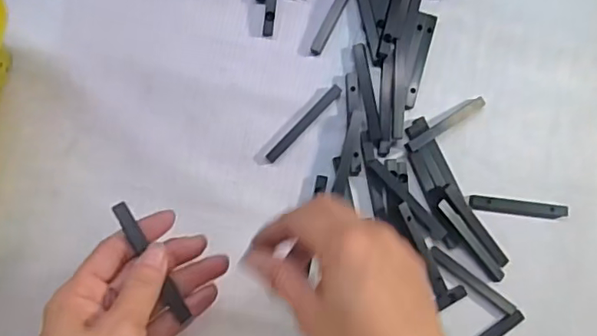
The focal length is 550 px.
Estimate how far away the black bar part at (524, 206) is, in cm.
42.4
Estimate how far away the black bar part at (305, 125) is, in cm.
41.8
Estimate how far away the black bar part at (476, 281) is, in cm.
41.7
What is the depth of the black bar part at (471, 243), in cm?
41.4
